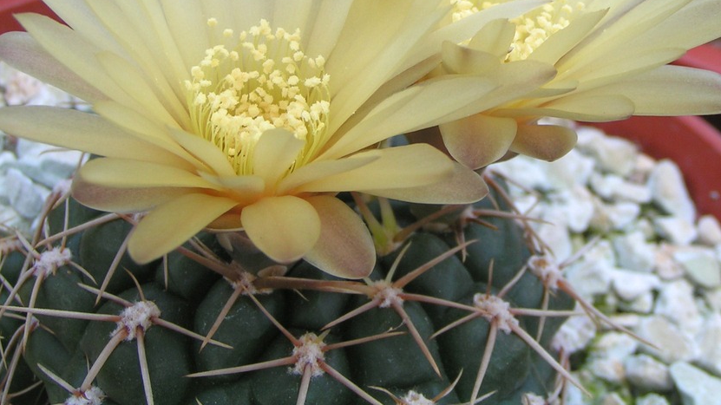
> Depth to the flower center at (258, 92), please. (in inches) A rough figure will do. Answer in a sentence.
It's about 6 inches away.
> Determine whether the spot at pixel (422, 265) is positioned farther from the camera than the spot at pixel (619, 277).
No.
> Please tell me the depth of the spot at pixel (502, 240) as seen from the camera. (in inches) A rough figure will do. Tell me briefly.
Roughly 6 inches from the viewpoint.
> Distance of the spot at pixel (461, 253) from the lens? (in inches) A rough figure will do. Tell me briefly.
Looks like 6 inches.
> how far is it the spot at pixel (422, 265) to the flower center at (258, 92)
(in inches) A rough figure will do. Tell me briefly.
Estimated: 1 inch.
